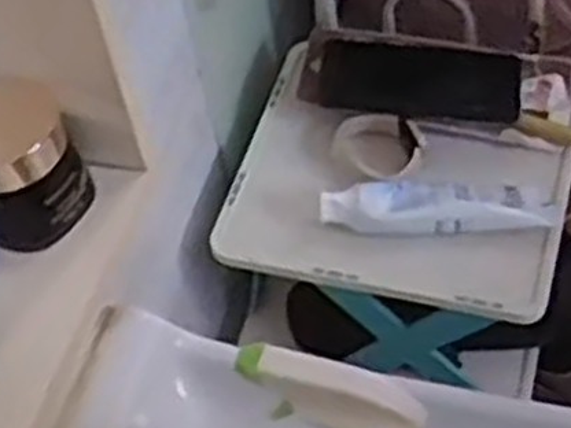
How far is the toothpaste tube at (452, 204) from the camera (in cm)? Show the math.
Edge pixels: (320, 210), (555, 210)
Actual size ≈ 18.0 cm
Size in pixels = 555 - 320 = 235 px
Focal length ≈ 1090 px
Depth = focal length · actual size / size in pixels = 1090 · 18.0 / 235 = 83.5 cm
